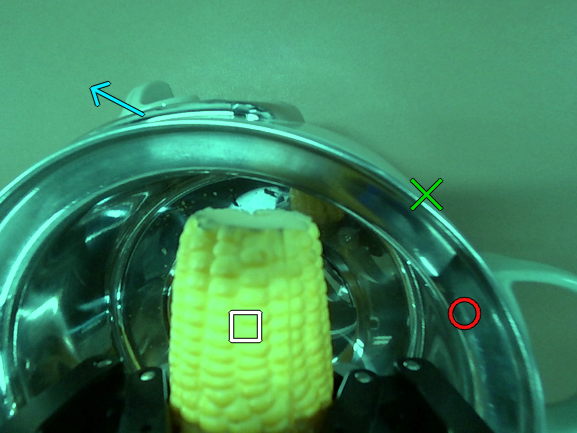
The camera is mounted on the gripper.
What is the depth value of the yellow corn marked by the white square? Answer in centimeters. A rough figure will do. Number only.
10
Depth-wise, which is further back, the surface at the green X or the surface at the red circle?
surface at the green X
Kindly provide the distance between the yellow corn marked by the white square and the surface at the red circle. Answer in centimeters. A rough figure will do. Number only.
8
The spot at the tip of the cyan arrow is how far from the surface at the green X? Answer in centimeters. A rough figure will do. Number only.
25
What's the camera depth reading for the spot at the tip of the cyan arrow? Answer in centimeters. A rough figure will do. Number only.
25
